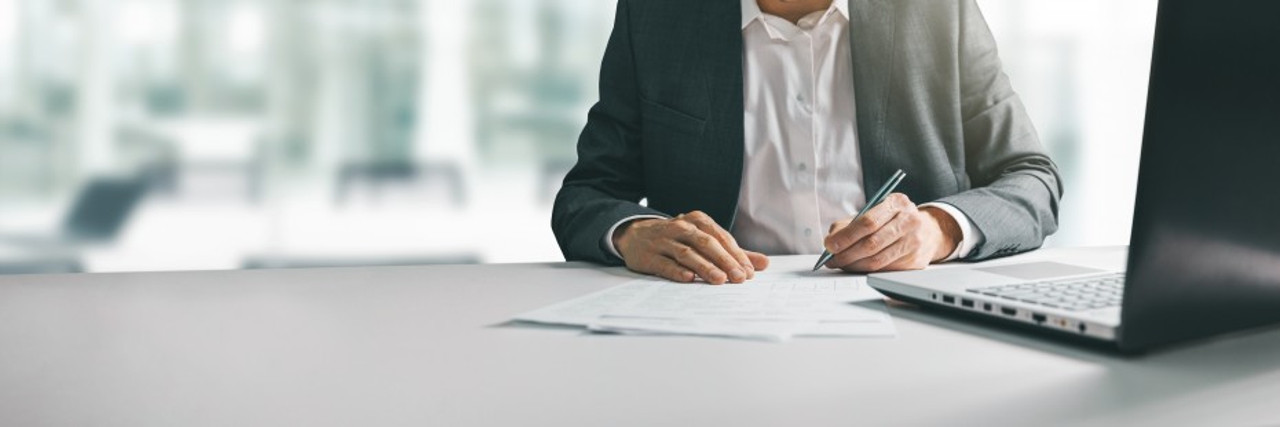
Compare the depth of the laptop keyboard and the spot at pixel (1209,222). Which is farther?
laptop keyboard
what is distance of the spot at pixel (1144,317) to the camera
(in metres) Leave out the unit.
1.096
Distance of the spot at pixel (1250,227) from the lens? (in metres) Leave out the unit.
1.132
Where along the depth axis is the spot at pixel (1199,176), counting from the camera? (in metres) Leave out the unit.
1.075
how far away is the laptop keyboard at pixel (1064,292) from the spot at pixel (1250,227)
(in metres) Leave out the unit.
0.189
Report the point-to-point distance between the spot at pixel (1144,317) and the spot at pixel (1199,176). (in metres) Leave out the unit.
0.115
